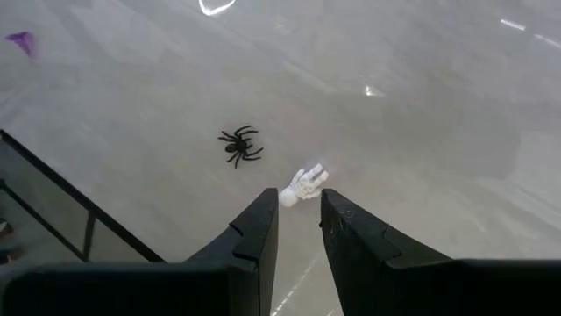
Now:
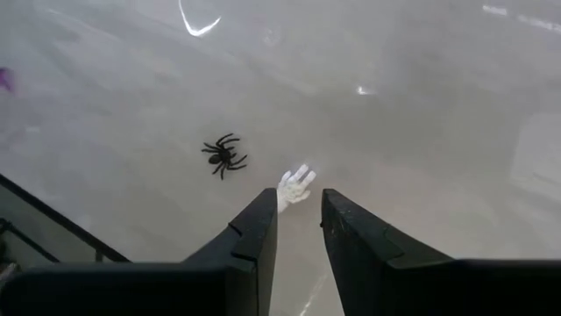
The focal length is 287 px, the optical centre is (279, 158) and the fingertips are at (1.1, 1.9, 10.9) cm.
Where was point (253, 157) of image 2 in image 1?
[269, 150]
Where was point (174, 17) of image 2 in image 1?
out of view
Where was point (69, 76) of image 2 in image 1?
[88, 46]
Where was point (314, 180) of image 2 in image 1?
[327, 180]
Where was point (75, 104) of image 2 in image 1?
[92, 75]
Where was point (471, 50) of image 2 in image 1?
[483, 63]
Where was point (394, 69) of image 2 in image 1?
[405, 75]
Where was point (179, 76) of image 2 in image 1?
[192, 56]
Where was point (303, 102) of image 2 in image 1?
[317, 98]
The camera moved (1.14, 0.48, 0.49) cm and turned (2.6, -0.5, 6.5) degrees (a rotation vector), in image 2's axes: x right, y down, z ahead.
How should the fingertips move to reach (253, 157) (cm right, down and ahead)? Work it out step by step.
Match in image 1: (269, 150)
Lens distortion: small
Corrected for the turn = (269, 150) rotated by (-2.6, 0.5, -6.5) degrees = (271, 164)
Disparity in x = 271 − 253 = 18 px
Pixels from centre = 271 − 279 = -8 px
Depth = (focal length × move right − pixels from centre × move ahead) / disparity = (287 × 1.14 − (-8) × 0.49) / 18 = (327.18 − (-3.92)) / 18 = 331.1 / 18 = 18.4 cm
Right of the camera = (x − centre x) × depth / focal length = (253 − 279) × 18.4 / 287 = -1.7 cm
Down from the camera = (y − centre y) × depth / focal length = (157 − 158) × 18.4 / 287 = -0.1 cm
From the fingertips = (right, down, depth) − fingertips = (-1.7, -0.1, 18.4) − (1.1, 1.9, 10.9) = (-2.8, -2.0, 7.5) cm
Is that point where the fingertips would close? no
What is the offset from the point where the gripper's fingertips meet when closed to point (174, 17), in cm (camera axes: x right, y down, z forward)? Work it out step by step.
Match in image 1: out of view, so can't triangulate
Depth by eye ≈ 17.6 cm
Right of the camera = (x − centre x) × depth / focal length = (174 − 279) × 17.6 / 287 = -6.4 cm
Down from the camera = (y − centre y) × depth / focal length = (17 − 158) × 17.6 / 287 = -8.6 cm
From the fingertips = (right, down, depth) − fingertips = (-6.4, -8.6, 17.6) − (1.1, 1.9, 10.9) = (-7.5, -10.5, 6.7) cm
Is that point where the fingertips would close? no
